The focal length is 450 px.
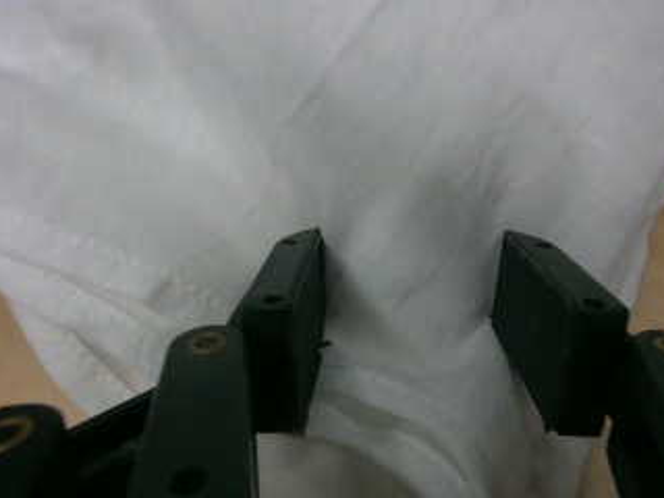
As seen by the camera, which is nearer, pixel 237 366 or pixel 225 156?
pixel 237 366

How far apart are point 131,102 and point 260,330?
11.8 cm

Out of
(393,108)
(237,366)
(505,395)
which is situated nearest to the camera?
(237,366)

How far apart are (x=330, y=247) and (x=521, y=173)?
5.2 cm

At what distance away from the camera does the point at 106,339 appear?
0.399 feet

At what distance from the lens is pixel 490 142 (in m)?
0.112

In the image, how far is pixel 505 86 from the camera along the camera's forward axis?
0.116 meters

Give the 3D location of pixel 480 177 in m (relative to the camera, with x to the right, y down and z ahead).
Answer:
(0.037, -0.018, 0.111)

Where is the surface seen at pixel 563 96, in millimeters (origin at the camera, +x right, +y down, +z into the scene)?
(60, -40, 113)

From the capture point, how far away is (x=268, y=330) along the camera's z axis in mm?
74

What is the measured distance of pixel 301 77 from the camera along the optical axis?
0.453 feet

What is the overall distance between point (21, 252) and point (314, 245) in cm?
9.9

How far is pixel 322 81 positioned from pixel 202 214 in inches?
2.07

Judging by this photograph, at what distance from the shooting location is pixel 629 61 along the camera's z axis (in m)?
0.114

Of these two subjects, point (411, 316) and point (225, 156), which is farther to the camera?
point (225, 156)

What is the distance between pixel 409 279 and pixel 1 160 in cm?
14.8

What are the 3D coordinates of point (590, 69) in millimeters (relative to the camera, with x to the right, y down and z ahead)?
(69, -48, 114)

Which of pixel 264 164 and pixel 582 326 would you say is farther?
pixel 264 164

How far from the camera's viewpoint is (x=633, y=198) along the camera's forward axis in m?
0.101

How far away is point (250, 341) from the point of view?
0.074 meters

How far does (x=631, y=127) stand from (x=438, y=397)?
0.082 metres

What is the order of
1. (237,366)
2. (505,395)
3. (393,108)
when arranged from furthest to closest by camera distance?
(393,108) > (505,395) > (237,366)

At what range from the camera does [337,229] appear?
0.120 metres
